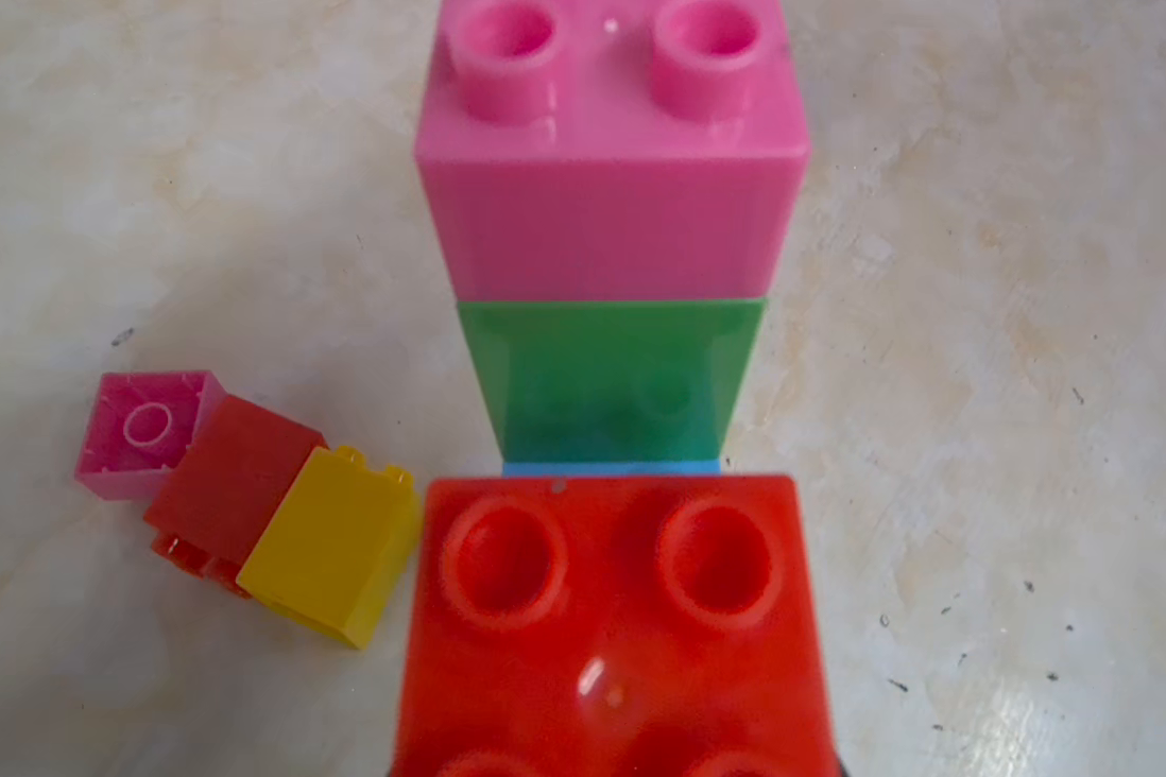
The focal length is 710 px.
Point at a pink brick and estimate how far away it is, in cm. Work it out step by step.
Position in the image: (611, 134)
Endpoints: (425, 92), (796, 89)
Size in the image = √((796 − 425)² + (92 − 89)²) = 371 px
Real size ≈ 3.3 cm
Depth = focal length × real size ÷ size in the image = 710 × 3.3 ÷ 371 = 6.3 cm
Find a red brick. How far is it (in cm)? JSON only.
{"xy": [611, 681], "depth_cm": 5.8}
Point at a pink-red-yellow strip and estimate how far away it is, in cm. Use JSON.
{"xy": [245, 519], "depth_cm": 19.2}
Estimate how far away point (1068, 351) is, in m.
0.292
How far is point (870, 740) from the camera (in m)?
0.210
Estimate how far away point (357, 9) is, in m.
0.347
